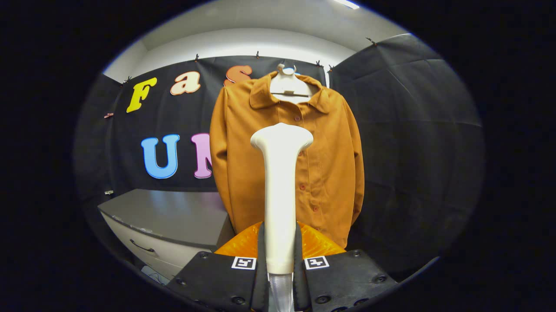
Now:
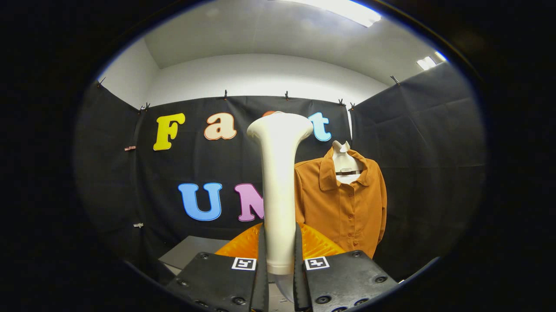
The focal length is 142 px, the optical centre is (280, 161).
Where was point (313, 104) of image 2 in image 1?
[285, 61]
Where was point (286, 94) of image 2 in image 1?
[256, 54]
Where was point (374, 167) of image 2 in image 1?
[336, 97]
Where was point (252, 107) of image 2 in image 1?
[220, 65]
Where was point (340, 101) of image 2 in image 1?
[317, 63]
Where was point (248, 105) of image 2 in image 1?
[216, 63]
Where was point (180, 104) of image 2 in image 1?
[156, 71]
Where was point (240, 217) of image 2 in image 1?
[196, 173]
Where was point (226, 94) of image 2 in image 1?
[197, 57]
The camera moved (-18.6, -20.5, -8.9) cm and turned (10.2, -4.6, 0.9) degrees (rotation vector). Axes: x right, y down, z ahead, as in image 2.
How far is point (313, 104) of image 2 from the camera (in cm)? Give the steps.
In image 1: (285, 61)
Lens distortion: too large to triangulate
Depth by eye ≈ 116.1 cm
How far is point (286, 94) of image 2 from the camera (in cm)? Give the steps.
In image 1: (256, 54)
Lens distortion: too large to triangulate
Depth by eye ≈ 110.0 cm
